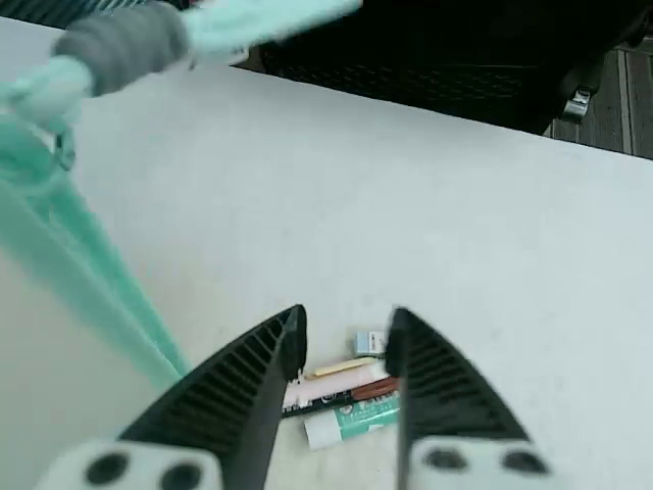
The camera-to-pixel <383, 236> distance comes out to three hundred eighty-nine millimetres.
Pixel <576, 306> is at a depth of three hundred sixty-four millimetres.
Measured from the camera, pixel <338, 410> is three hundred seventeen millimetres away.
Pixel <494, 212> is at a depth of four hundred two millimetres.
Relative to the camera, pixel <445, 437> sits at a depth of eighty-one millimetres.
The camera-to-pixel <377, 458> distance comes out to three hundred eleven millimetres.
